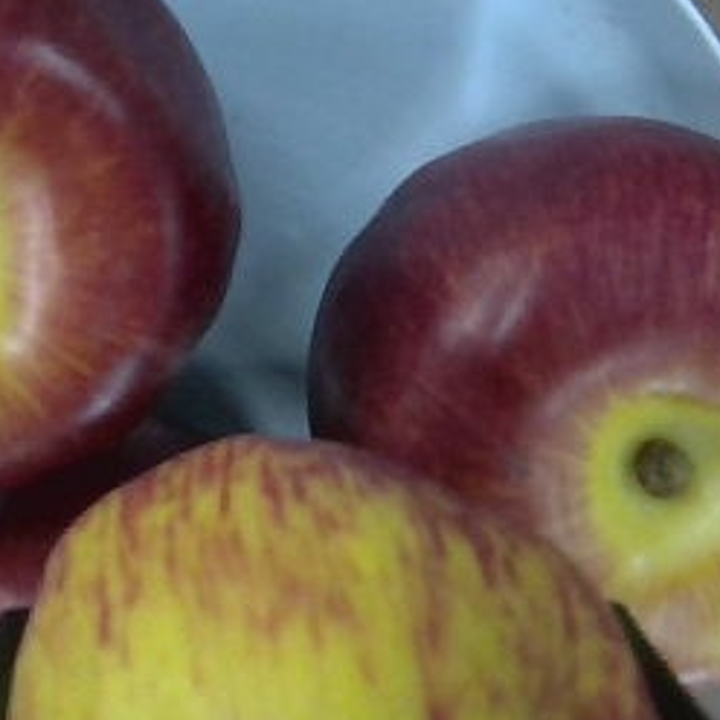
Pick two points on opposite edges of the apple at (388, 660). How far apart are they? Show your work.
Real size ≈ 5.7 cm
Edge pixels: (18, 660), (637, 660)
Size in the image = 637 − 18 = 619 px
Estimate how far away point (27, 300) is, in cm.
15.8
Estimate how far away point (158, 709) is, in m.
0.11
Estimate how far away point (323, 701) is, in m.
0.11
